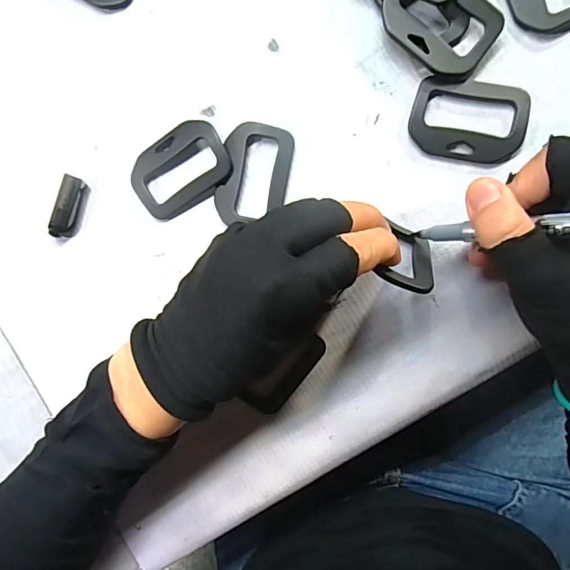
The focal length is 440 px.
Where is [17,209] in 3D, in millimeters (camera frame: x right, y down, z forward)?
(-174, -48, 282)

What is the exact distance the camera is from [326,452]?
0.271 metres

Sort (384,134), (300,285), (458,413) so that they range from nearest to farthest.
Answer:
(300,285) < (384,134) < (458,413)

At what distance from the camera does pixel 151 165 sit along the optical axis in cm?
27.1

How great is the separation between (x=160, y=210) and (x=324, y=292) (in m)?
0.141

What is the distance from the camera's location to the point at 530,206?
0.208 m

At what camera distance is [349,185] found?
10.46 inches

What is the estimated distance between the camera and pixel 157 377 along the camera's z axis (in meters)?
0.199

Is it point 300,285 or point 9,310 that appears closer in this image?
point 300,285

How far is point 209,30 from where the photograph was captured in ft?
0.887

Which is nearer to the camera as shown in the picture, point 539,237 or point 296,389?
point 539,237

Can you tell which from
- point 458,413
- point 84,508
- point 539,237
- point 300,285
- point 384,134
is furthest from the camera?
point 458,413

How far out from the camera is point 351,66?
263 millimetres

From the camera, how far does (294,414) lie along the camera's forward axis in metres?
0.271

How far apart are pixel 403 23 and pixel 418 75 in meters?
0.027

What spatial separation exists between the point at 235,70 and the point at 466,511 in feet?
1.253

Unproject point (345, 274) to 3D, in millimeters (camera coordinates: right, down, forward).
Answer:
(24, -4, 182)

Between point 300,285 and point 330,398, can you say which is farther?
point 330,398

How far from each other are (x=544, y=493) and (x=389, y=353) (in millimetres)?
248

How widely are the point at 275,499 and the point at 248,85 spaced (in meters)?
0.256

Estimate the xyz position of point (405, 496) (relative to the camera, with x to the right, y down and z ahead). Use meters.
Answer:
(0.103, 0.183, 0.376)

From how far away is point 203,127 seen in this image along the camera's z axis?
26.2cm

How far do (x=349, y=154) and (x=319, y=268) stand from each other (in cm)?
11.4
